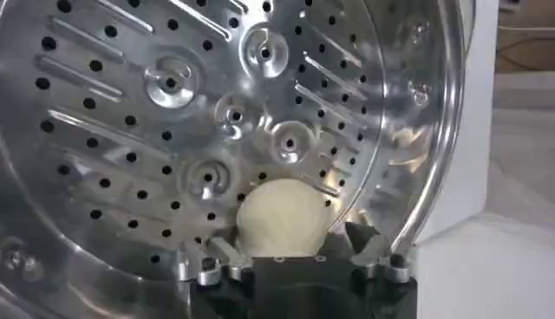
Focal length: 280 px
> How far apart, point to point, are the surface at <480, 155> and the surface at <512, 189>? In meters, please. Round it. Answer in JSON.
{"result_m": 0.16}
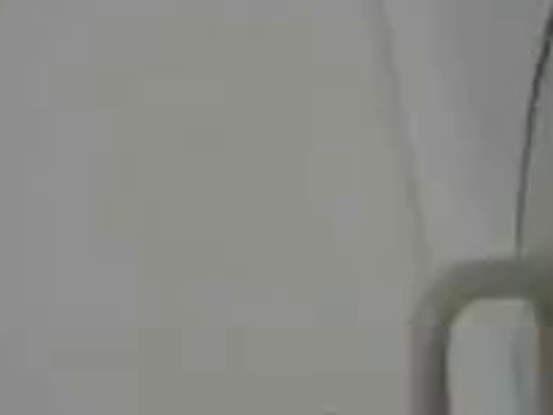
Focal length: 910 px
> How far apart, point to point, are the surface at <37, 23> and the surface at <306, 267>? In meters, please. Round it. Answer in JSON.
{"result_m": 0.23}
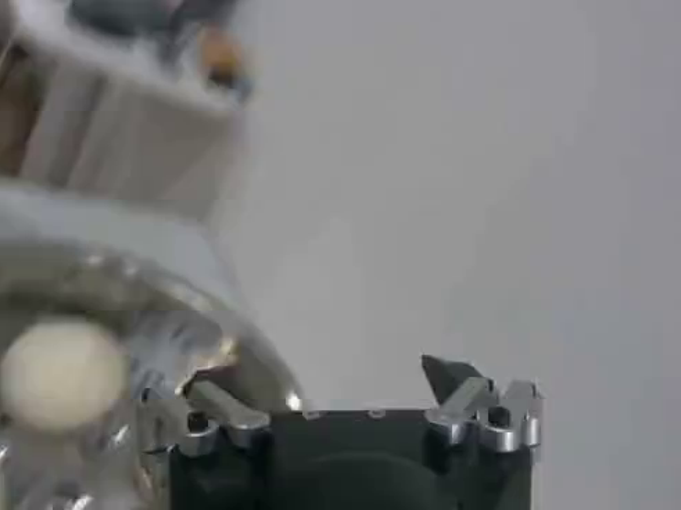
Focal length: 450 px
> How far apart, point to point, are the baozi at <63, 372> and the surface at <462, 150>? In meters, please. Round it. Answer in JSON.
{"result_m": 0.42}
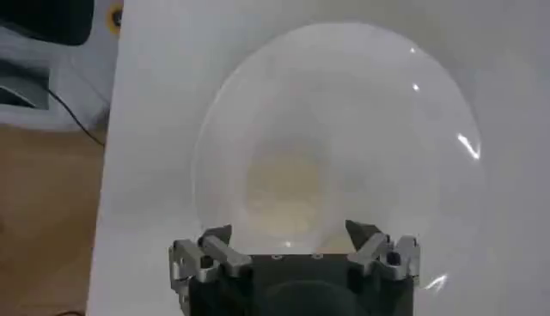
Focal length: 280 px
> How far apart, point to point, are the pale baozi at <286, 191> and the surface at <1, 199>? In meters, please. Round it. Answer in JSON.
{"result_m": 0.93}
